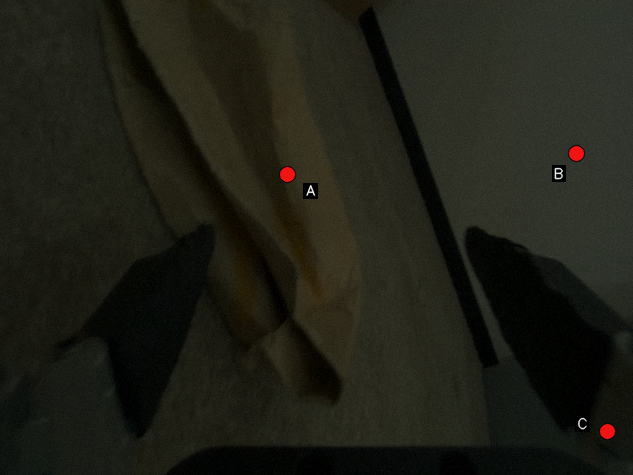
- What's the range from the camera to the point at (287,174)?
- 17.6cm
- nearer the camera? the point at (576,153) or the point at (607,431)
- the point at (607,431)
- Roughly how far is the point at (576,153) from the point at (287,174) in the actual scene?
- 90.2cm
